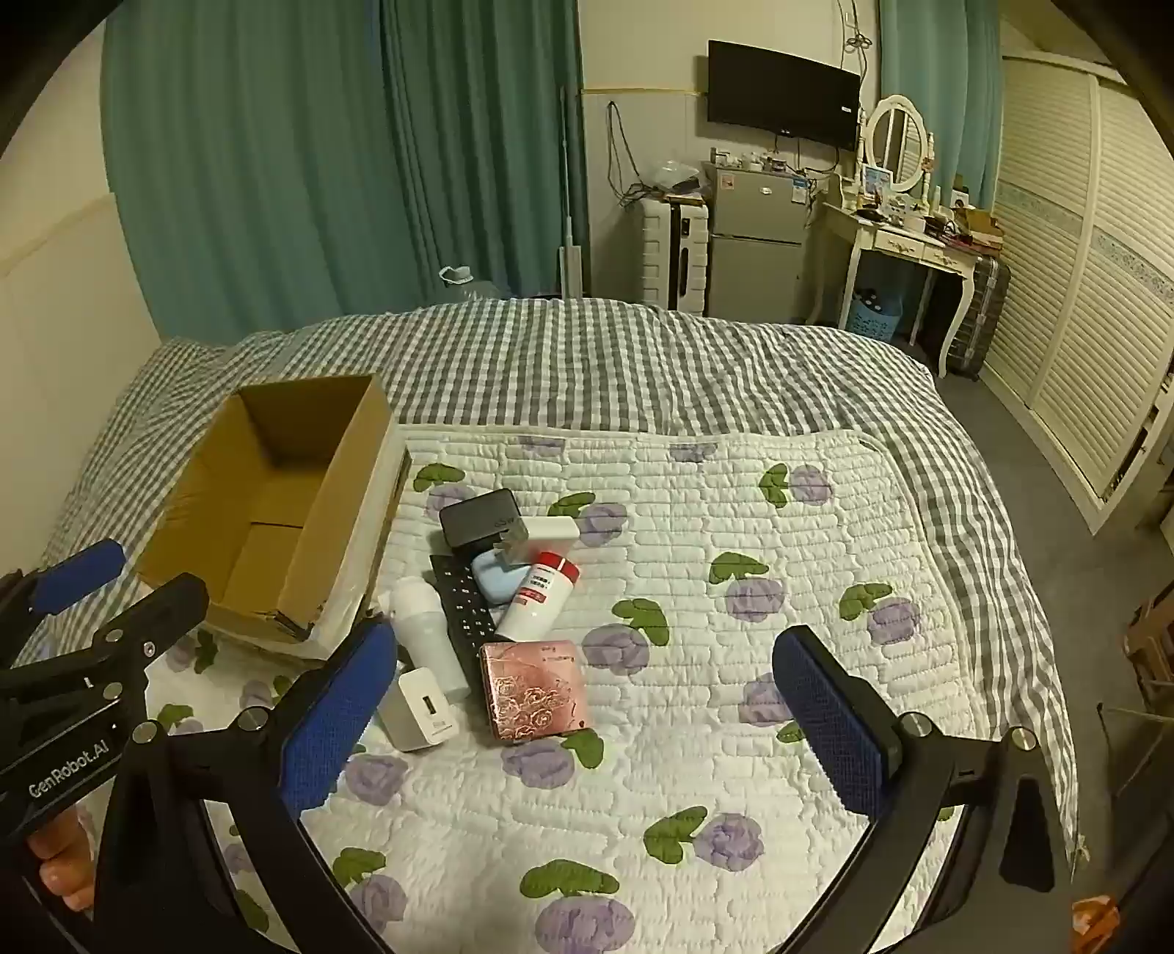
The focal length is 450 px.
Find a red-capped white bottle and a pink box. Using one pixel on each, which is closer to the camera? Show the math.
Red-capped white bottle: pixel (540, 595), depth ≈ 32.2 cm
Pink box: pixel (536, 690), depth ≈ 27.7 cm
Depths: 27.7 < 32.2
Closer to the camera: pink box
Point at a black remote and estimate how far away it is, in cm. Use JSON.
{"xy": [467, 621], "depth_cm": 32.1}
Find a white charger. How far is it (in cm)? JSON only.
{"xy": [423, 709], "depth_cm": 24.7}
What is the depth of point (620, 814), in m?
0.218
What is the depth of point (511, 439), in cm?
42.7
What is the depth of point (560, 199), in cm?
188.1
